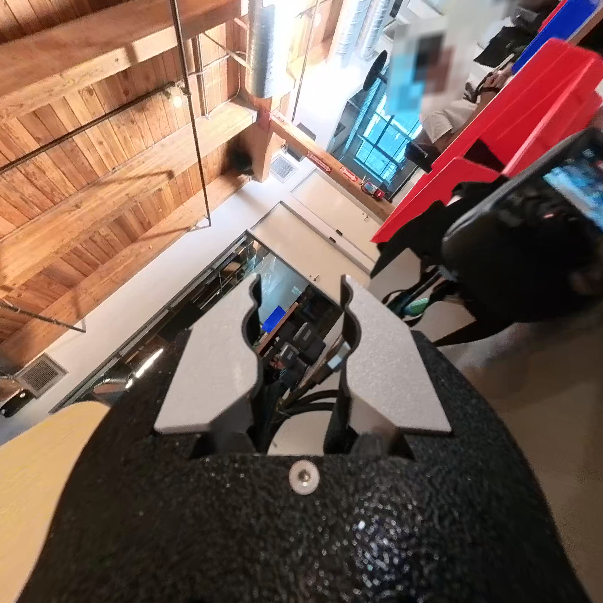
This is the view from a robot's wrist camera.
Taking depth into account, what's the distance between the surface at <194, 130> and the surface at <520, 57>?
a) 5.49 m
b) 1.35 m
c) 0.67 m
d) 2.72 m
d) 2.72 m
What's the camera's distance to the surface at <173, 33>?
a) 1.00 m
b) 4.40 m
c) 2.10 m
c) 2.10 m
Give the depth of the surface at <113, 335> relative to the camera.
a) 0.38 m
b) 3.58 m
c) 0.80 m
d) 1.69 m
b) 3.58 m
